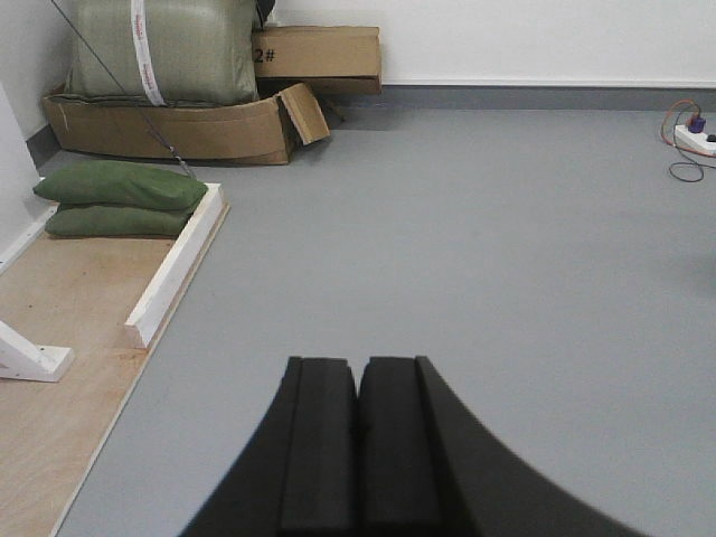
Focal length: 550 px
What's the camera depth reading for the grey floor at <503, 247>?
about 5.5 feet
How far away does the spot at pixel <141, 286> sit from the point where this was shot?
about 5.1 feet
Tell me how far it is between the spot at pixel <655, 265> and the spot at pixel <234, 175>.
about 4.7 feet
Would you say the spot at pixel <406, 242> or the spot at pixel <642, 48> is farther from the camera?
the spot at pixel <642, 48>
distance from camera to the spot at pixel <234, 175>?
about 6.8 feet
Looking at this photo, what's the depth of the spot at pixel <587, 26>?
about 7.4 feet
